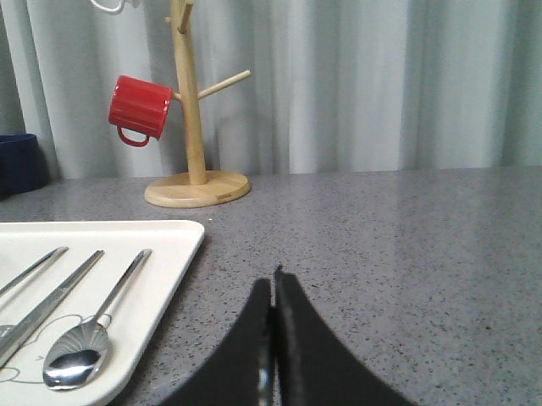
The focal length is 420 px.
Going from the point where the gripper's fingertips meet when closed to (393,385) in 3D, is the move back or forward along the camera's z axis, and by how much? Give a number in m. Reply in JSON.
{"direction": "forward", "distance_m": 0.122}

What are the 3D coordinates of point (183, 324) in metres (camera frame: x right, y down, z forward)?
(-0.061, 0.095, 0.302)

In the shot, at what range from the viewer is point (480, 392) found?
0.23m

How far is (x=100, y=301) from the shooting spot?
1.101ft

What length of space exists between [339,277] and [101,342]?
19.0cm

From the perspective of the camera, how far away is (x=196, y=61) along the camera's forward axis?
641 millimetres

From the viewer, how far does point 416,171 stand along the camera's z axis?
658 millimetres

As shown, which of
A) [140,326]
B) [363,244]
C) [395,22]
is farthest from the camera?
[395,22]

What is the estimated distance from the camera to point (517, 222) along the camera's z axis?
17.72 inches

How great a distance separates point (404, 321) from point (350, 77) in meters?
0.43

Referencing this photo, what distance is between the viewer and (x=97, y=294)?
345 mm

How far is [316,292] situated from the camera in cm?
33.4

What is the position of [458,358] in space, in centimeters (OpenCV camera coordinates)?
(11.6, 10.1, 25.7)

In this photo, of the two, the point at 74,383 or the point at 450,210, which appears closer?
the point at 74,383

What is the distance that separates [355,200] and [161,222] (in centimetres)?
24.7

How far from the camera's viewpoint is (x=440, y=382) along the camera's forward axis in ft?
0.78

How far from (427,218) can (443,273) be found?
126mm

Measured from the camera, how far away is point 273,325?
88mm

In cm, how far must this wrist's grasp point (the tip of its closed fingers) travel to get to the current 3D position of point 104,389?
16.1

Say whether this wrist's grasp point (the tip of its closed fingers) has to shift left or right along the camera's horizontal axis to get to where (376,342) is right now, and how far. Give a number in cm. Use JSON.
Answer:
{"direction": "right", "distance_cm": 6.8}

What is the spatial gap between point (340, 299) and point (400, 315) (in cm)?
4.5

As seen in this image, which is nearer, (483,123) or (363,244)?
(363,244)

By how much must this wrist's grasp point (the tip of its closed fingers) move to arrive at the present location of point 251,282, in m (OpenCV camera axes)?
(-0.017, 0.044, 0.237)

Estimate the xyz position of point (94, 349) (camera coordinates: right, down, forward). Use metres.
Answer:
(-0.110, 0.099, 0.265)

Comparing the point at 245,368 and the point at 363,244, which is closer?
the point at 245,368

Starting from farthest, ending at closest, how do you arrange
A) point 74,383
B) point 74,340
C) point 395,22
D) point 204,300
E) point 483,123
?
point 483,123
point 395,22
point 204,300
point 74,340
point 74,383

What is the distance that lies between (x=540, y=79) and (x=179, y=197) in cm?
55.0
